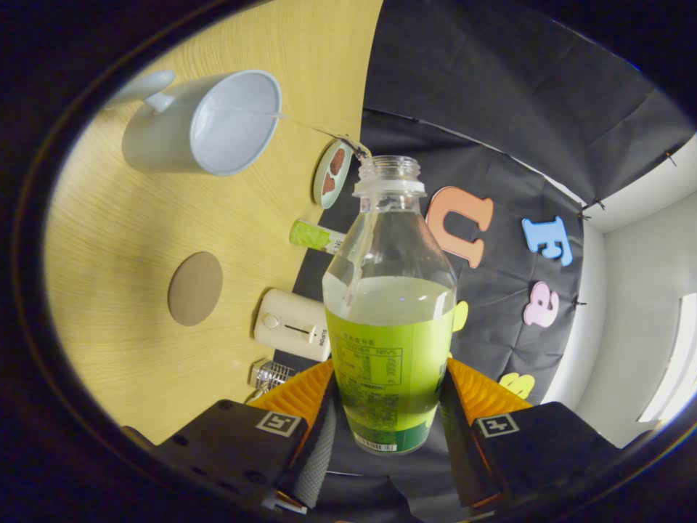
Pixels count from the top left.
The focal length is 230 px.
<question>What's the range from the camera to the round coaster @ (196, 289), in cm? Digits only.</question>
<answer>30.8</answer>
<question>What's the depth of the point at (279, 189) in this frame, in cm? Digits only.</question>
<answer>48.7</answer>
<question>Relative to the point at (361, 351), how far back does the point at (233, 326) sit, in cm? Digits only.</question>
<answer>36.1</answer>
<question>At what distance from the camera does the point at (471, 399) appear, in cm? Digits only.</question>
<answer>7.9</answer>
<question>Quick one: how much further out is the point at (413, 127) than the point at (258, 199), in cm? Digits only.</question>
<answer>39.8</answer>
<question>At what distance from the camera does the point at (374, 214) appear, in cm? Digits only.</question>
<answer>10.4</answer>
